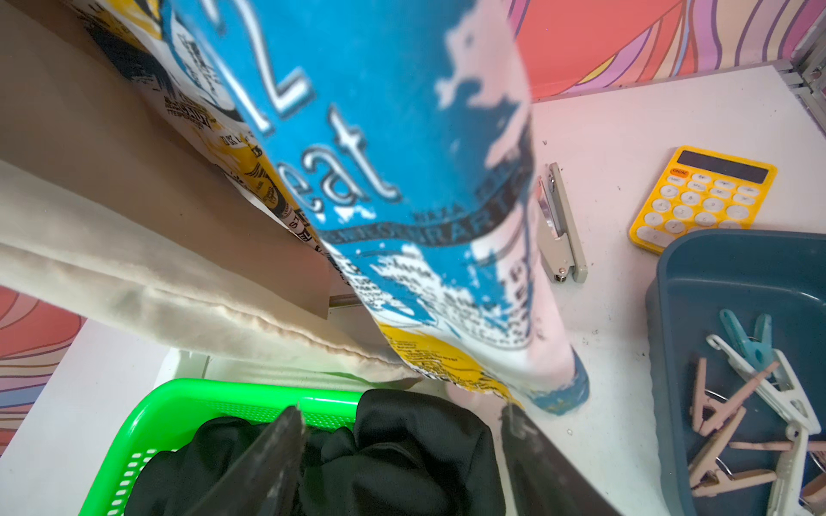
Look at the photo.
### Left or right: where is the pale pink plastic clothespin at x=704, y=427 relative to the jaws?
right

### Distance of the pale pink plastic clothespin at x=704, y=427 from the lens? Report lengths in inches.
9.3

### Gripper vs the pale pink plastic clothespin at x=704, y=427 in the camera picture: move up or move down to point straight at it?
down

